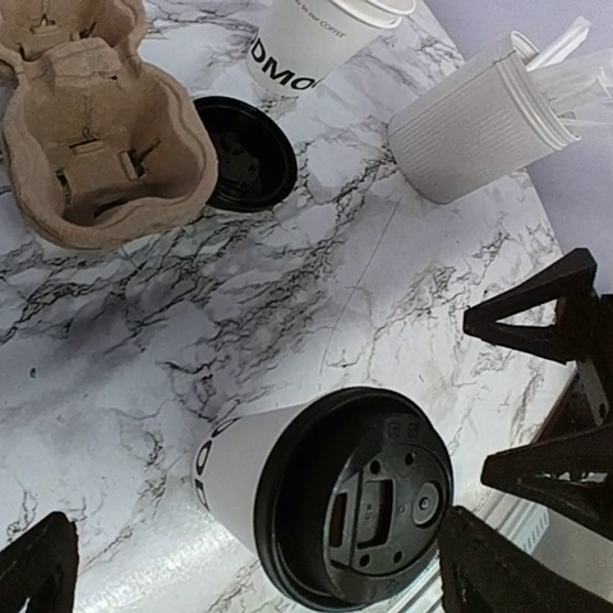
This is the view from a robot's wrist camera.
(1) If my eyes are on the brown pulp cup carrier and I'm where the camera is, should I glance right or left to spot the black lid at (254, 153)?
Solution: right
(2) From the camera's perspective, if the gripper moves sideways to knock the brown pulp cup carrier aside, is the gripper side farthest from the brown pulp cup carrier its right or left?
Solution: right
